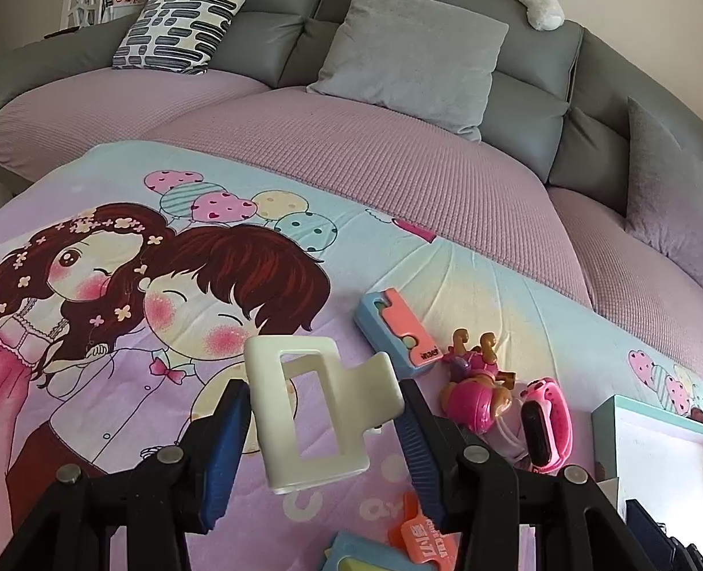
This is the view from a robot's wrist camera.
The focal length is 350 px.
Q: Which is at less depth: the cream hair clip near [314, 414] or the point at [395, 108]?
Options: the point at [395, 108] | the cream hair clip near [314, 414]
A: the cream hair clip near [314, 414]
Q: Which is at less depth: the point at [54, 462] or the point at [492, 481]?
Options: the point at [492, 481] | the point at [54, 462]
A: the point at [492, 481]
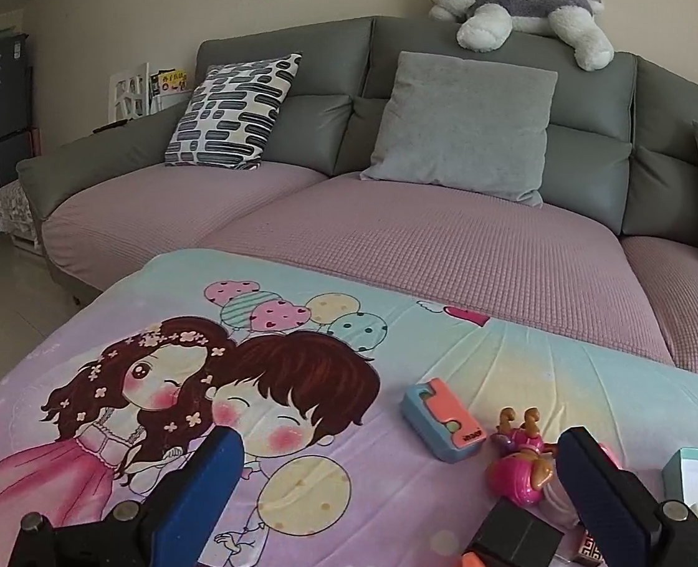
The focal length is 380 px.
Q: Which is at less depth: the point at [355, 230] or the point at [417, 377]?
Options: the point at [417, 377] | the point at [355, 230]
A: the point at [417, 377]
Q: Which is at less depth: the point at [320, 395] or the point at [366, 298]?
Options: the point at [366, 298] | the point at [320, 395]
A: the point at [320, 395]
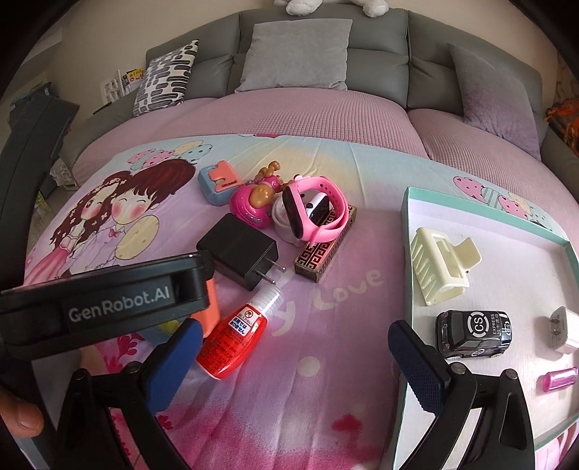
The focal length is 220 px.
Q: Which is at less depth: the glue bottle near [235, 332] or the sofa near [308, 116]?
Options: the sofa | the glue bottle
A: the glue bottle
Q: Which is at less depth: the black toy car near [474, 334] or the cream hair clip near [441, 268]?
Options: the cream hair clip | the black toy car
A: the black toy car
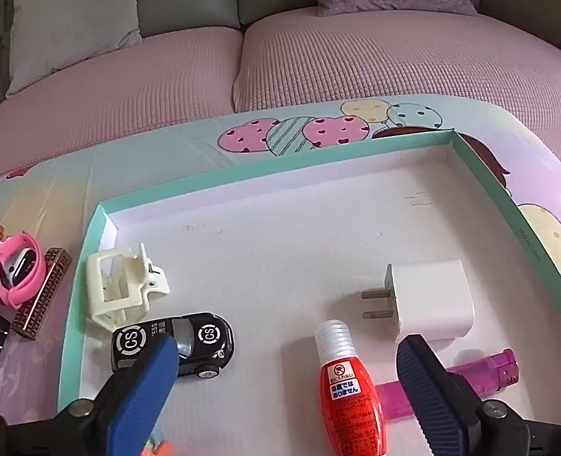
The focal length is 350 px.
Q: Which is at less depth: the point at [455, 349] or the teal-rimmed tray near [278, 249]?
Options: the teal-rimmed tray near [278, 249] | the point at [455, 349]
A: the point at [455, 349]
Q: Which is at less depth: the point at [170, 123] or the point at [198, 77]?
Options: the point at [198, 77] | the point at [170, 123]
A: the point at [170, 123]
